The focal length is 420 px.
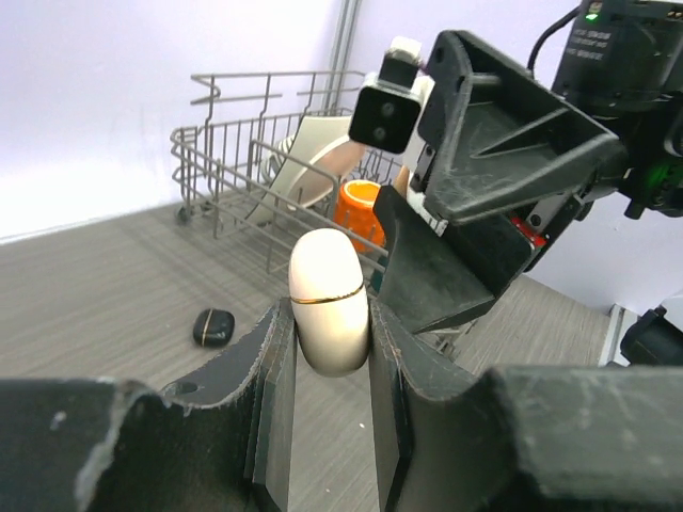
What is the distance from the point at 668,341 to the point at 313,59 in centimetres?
80.3

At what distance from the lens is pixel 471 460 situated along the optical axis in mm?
41

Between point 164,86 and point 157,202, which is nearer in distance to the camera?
point 164,86

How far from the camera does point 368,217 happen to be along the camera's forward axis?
2.047ft

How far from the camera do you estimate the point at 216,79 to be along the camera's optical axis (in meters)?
0.737

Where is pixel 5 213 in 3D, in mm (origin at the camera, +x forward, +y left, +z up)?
(581, 472, 62)

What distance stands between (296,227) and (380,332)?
0.641 meters

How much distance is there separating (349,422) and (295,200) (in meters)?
0.336

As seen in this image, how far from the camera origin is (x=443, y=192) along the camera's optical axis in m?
0.140

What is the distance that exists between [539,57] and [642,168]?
1.877ft

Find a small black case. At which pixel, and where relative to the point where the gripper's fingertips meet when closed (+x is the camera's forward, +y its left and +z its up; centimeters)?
(215, 328), offset (32.9, 14.2, -6.1)

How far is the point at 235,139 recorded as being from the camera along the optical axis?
760mm

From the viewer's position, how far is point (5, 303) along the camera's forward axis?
0.469m

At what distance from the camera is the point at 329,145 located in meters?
0.569

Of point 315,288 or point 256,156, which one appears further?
point 256,156

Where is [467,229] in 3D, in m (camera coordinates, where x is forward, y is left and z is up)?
(0.232, -0.069, 0.016)

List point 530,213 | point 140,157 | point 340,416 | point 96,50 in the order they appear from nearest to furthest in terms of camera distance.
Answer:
point 530,213 < point 340,416 < point 96,50 < point 140,157

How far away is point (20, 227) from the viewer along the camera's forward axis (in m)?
0.598
